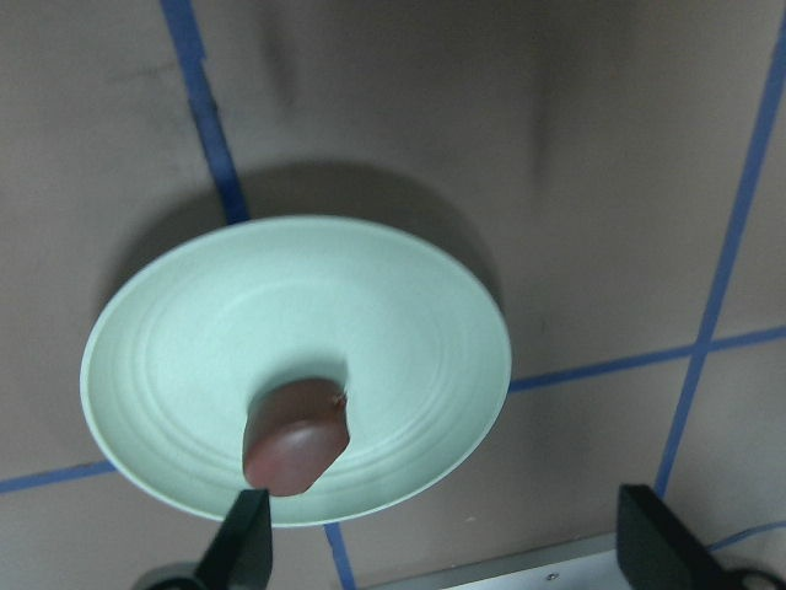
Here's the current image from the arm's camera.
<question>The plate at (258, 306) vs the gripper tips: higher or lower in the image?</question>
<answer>higher</answer>
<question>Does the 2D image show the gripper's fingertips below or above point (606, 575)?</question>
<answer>above</answer>
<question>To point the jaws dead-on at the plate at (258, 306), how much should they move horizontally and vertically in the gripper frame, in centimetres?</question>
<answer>7.6 cm left / 4.2 cm up</answer>
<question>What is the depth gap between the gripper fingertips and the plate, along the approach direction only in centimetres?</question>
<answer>~10.5 cm</answer>
